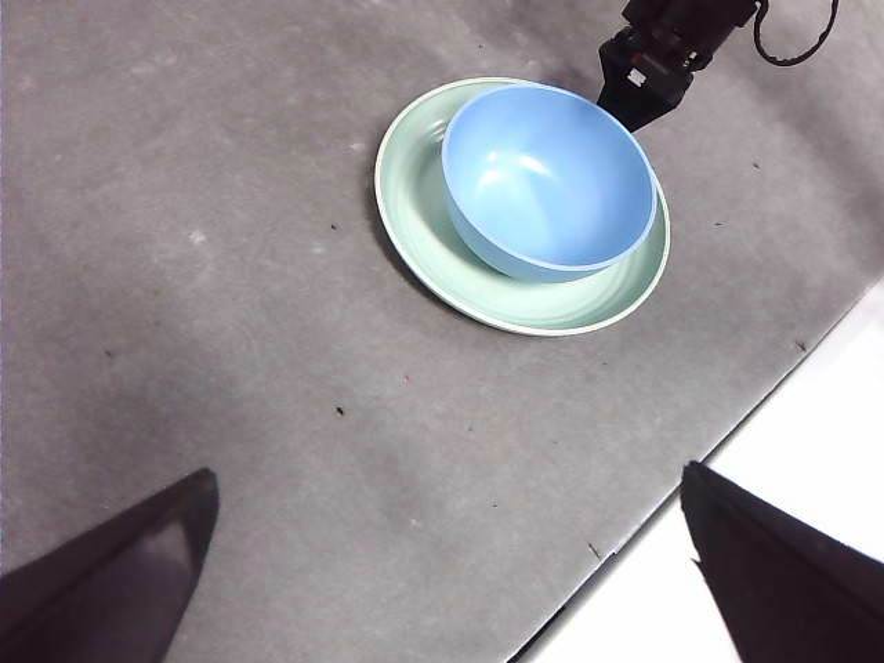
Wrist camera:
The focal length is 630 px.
What's the left/right, up/down, in/out move that gets the jaws onto the bowl at column 546, row 180? A rough figure will do. Reply in plain English.

7cm to the right, 2cm up and 35cm forward in the hand's frame.

Advance the TCP 54cm along its approach direction: would it remain short of the plate at column 415, row 221?

No.

Is my end effector aligned on the plate at column 415, row 221 inside 1cm?

No.

